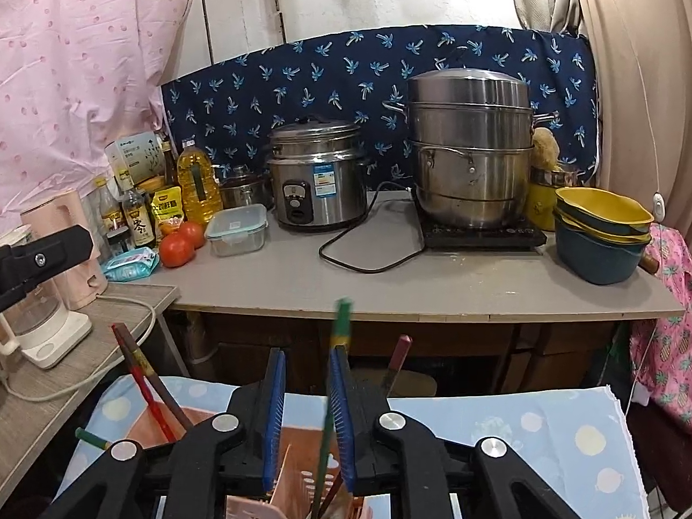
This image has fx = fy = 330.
1. In terms of the image's left and right, which way does the steel steamer pot at (471, 147) go to reach the rice cooker?
Left.
2. Tell me: right or left, which way does the lidded container at (235, 231) have to move to be centred across the width of the photo?
Right.
3. Is the lidded container at (235, 231) too wide to fit in a gripper that opens to 300 millimetres?
No.
